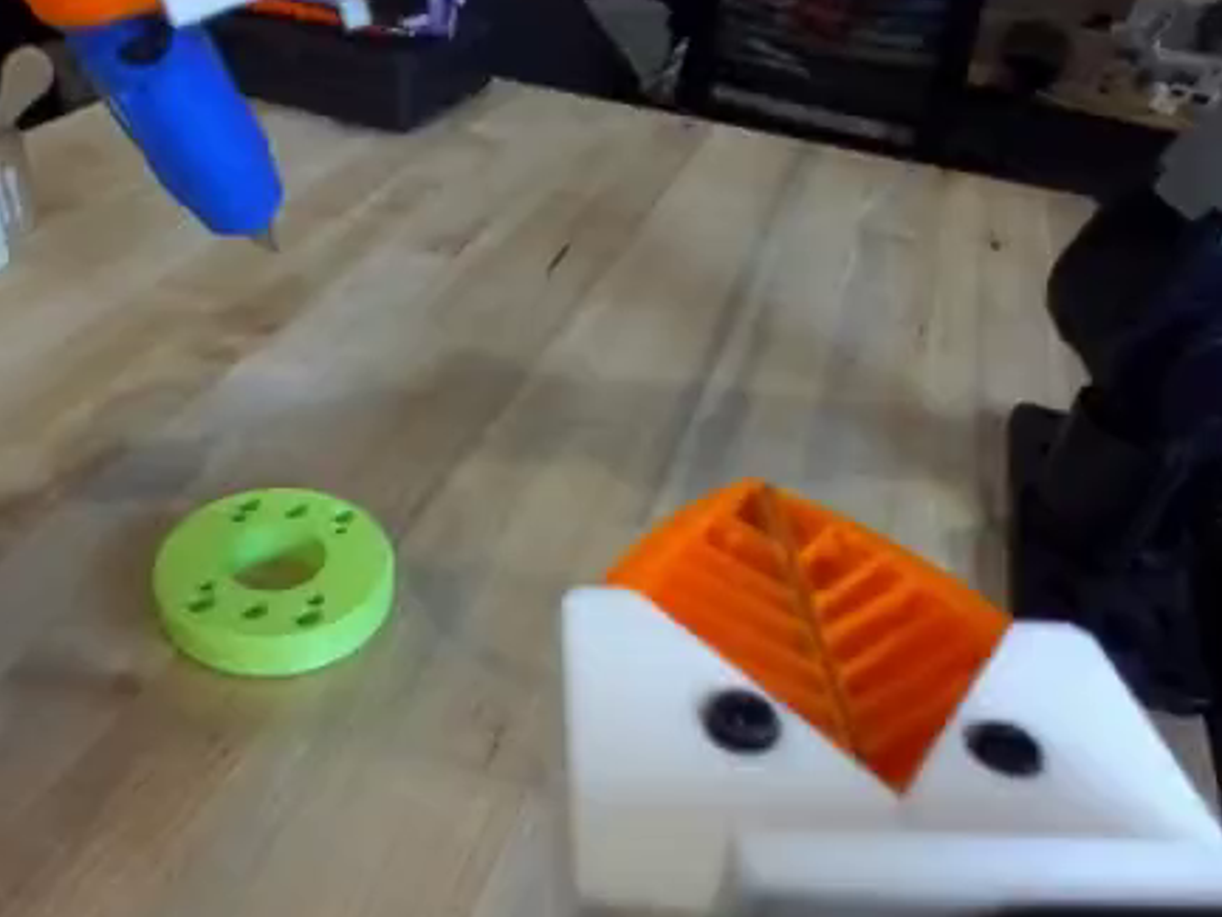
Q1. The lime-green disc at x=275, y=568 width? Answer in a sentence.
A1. A grasp on the lime-green disc at x=275, y=568 requires a jaw opening of about 8.8 cm.

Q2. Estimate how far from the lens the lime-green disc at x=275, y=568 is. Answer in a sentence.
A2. From the look of it, the lime-green disc at x=275, y=568 is 40.5 cm from the camera.

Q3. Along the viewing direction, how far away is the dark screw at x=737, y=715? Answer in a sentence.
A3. The range from the camera to the dark screw at x=737, y=715 is 11.7 cm.

